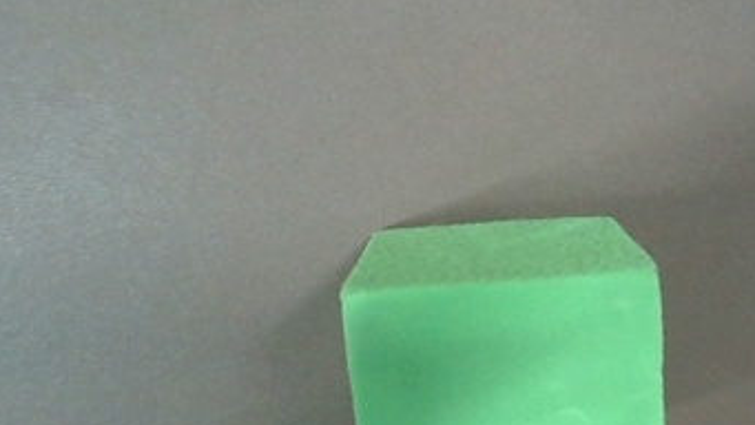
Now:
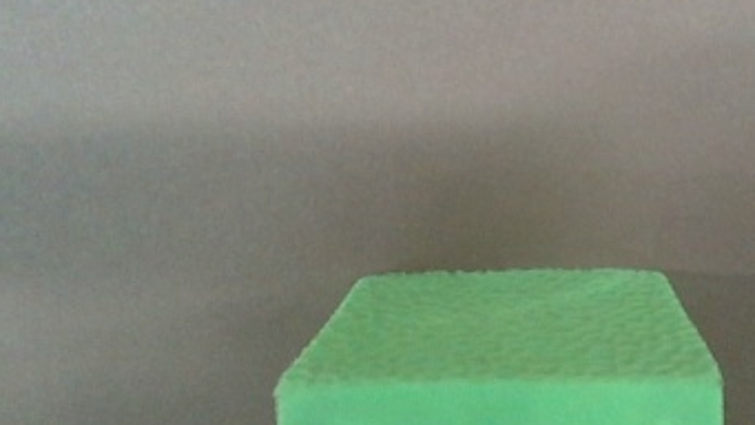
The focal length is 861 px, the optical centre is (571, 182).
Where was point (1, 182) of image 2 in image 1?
out of view
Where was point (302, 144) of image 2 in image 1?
out of view
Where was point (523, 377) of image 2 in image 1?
moved
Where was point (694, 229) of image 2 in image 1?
out of view
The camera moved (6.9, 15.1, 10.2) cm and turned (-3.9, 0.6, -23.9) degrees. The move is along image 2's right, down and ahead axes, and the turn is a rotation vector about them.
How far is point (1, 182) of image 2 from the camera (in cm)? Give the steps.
Same point in image 1: out of view, so can't triangulate
Depth by eye ≈ 16.1 cm
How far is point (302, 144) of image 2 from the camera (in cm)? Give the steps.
Same point in image 1: out of view, so can't triangulate
Depth by eye ≈ 16.0 cm
